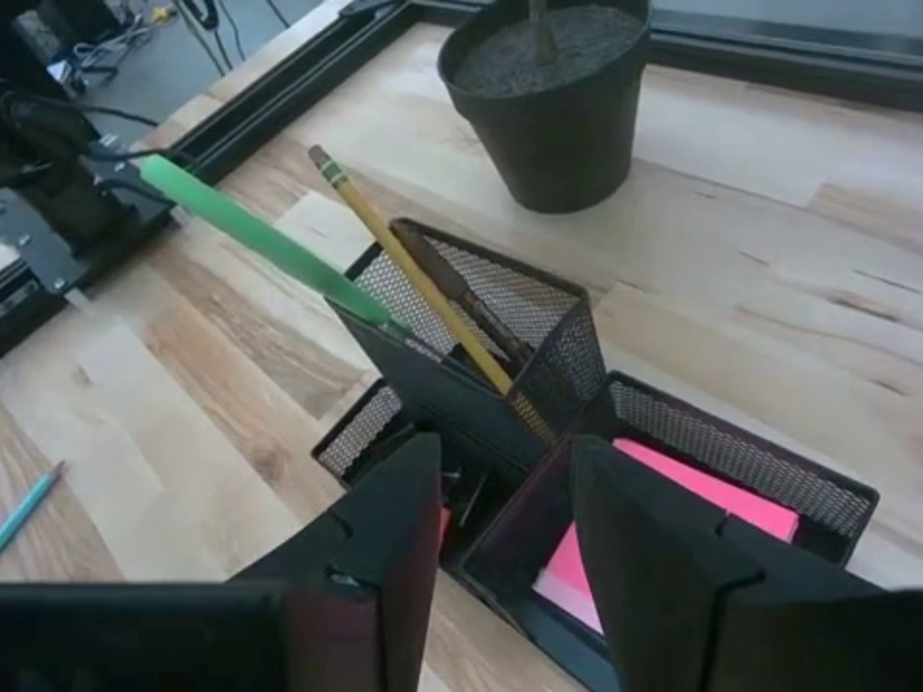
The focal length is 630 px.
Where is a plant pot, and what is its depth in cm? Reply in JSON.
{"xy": [554, 133], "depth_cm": 34.0}
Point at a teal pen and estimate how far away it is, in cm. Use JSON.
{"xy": [37, 493], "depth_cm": 39.0}
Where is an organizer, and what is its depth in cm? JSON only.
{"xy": [520, 421], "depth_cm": 23.1}
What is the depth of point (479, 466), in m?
0.297
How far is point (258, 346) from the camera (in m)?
0.414
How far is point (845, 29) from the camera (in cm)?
40.8
